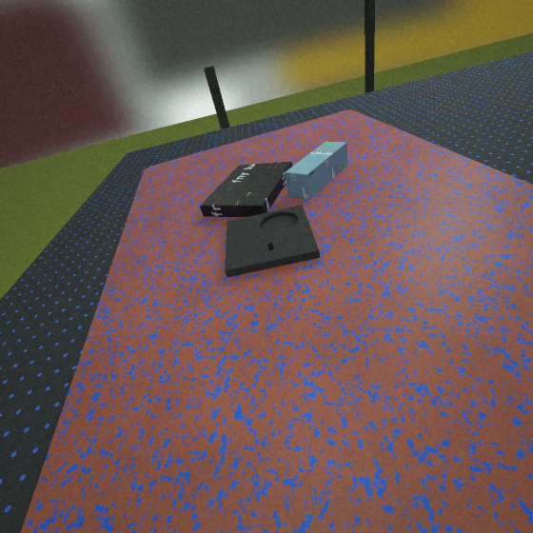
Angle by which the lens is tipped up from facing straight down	52°
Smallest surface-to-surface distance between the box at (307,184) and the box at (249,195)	15 millimeters
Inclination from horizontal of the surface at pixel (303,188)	90°
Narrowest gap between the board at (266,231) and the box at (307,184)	25 millimeters
